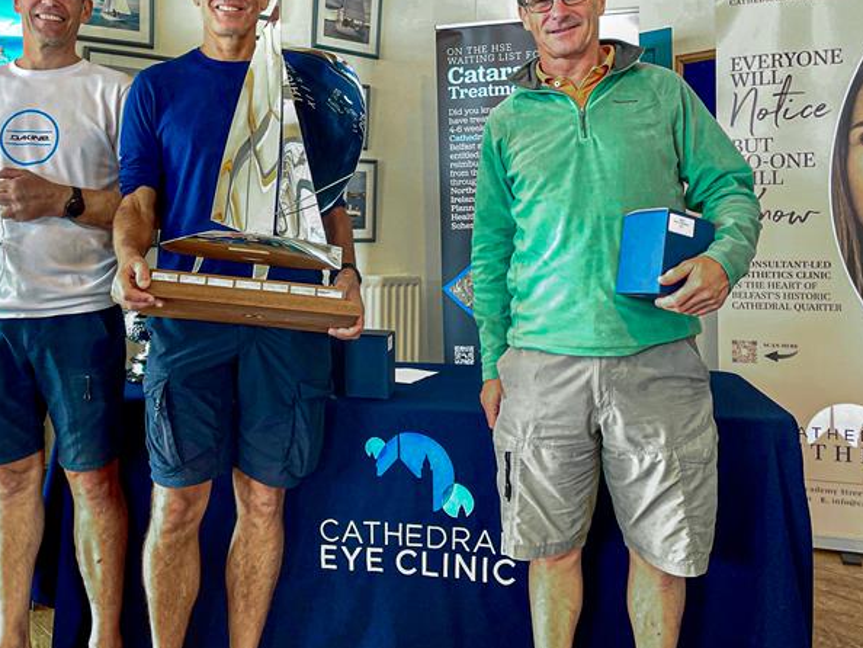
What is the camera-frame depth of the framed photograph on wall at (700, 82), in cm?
358.2
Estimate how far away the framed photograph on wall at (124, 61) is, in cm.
315.2
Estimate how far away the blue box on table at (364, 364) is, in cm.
187.1
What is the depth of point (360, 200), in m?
3.85
